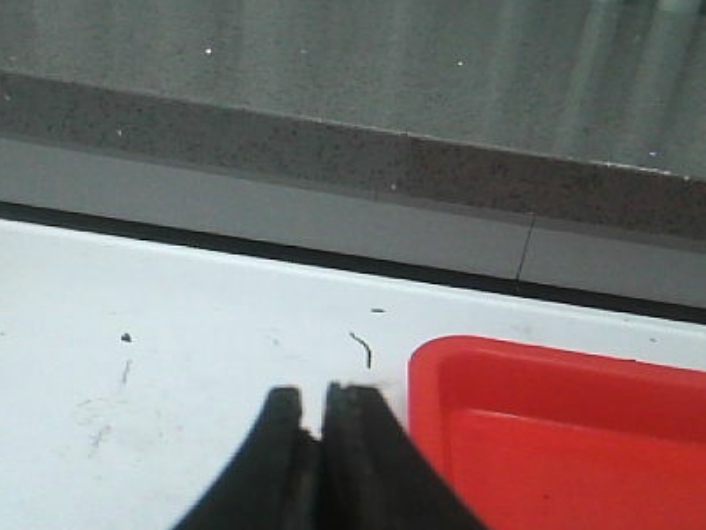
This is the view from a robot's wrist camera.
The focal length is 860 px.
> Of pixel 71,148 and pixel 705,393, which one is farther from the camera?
pixel 71,148
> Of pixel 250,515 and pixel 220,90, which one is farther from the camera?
pixel 220,90
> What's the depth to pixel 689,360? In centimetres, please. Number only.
51.6
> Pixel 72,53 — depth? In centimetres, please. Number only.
55.1
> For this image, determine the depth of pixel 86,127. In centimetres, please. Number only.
51.5
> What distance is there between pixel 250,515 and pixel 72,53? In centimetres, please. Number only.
52.2
